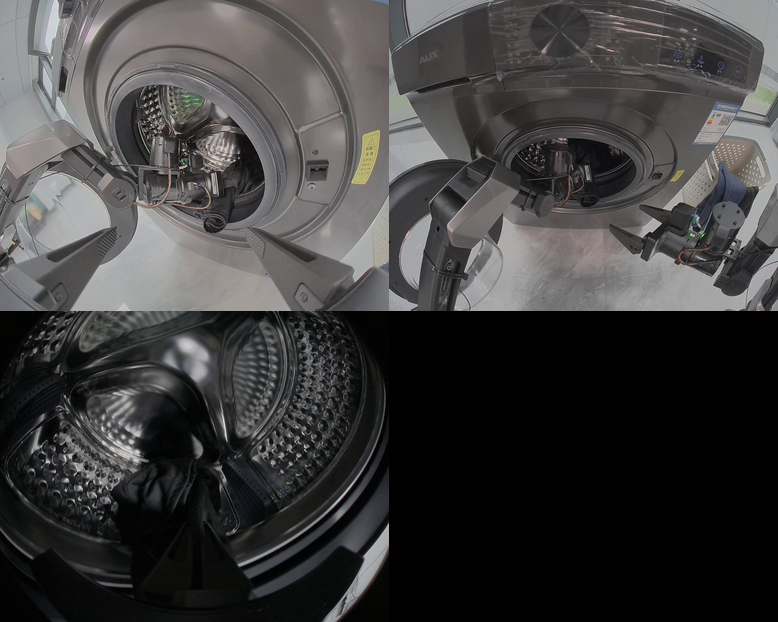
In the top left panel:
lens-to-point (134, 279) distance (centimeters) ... 47
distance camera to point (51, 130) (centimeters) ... 15
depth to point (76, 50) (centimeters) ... 14
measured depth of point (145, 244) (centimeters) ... 64
